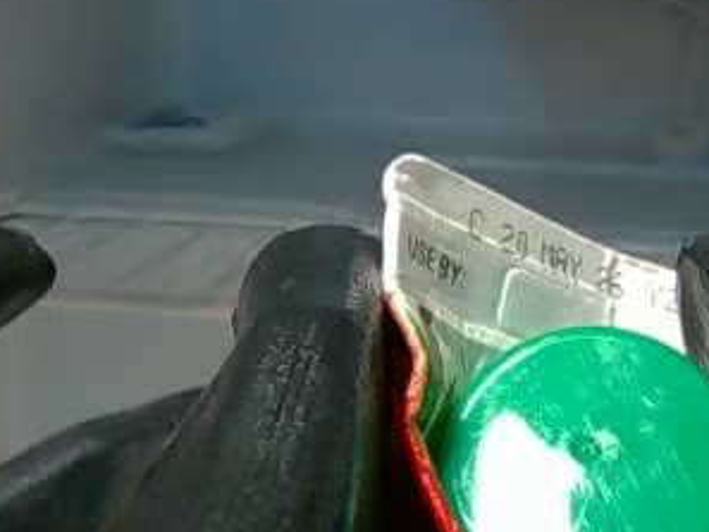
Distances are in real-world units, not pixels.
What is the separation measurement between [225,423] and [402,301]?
0.089 ft

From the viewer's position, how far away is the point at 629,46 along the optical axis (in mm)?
424

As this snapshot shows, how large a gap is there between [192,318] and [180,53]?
0.230m

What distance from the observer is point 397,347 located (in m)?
0.086

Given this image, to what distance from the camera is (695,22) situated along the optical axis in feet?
1.349

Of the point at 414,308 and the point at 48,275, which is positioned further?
the point at 48,275

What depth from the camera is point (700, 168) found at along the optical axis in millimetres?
423

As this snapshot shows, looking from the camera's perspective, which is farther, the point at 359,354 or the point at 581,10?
the point at 581,10

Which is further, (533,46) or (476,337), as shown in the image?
(533,46)

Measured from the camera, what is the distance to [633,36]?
42.2cm

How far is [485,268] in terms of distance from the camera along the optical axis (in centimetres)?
10.2

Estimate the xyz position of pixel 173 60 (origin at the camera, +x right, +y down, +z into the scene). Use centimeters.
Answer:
(-8.9, -10.3, 48.4)

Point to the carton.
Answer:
(492, 339)

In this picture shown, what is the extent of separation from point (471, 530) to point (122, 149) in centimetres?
39.9

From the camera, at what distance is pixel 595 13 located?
42.3 centimetres

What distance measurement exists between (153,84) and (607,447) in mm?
436

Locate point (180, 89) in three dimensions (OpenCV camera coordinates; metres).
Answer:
(-0.086, -0.089, 0.487)

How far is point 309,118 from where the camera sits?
473mm
